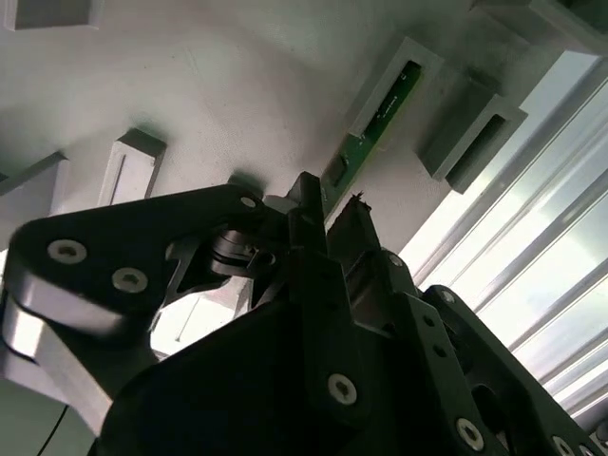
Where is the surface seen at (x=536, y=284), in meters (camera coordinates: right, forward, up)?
(0.126, 0.202, -0.032)

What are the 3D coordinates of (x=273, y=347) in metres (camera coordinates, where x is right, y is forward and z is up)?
(-0.006, 0.074, -0.024)

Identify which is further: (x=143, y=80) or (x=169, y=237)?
(x=143, y=80)

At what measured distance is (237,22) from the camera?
13.7 centimetres

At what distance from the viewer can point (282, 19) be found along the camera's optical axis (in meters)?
0.136

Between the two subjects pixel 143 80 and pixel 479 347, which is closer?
pixel 479 347

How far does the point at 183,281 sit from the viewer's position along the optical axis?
0.096 metres

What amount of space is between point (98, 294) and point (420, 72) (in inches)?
4.34

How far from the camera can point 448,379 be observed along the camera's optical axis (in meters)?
0.075

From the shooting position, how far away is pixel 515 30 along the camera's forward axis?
0.131m

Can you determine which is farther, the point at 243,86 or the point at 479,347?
the point at 243,86

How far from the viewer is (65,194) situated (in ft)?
0.583

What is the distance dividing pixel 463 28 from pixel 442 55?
1.1 centimetres

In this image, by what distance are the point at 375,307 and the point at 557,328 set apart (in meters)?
0.173

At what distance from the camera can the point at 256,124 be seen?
156 mm

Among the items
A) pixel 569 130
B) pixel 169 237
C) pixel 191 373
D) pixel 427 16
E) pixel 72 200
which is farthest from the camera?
pixel 72 200

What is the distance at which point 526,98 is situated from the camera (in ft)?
0.500

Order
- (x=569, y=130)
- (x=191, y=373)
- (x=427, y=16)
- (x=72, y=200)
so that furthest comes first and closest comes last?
(x=72, y=200), (x=569, y=130), (x=427, y=16), (x=191, y=373)

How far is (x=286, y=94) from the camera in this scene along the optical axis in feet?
0.491

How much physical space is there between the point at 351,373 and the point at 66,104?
159mm

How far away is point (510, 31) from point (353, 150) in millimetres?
70

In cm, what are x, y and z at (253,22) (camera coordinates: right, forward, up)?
(-1.8, 13.7, 7.5)

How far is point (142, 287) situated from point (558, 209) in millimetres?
188
